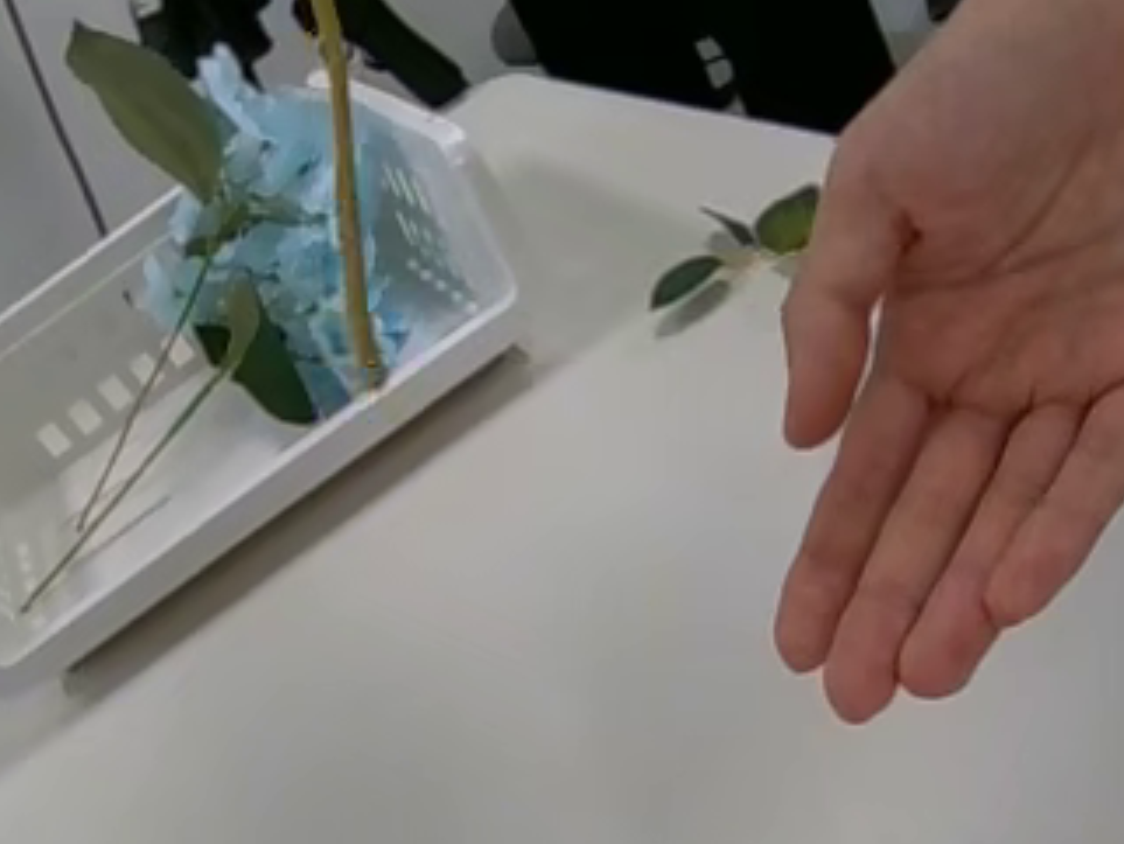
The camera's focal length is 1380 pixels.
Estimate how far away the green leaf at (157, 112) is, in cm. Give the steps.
True span ≈ 10.4 cm
Opposite edges: (73, 28), (219, 174)
Apparent span = sqrt((219 - 73)^2 + (174 - 28)^2) = 206 px
Distance = focal length * true span / apparent span = 1380 * 10.4 / 206 = 69.7 cm
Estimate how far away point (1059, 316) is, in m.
0.27
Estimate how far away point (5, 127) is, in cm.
216.3
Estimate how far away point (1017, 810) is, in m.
0.40
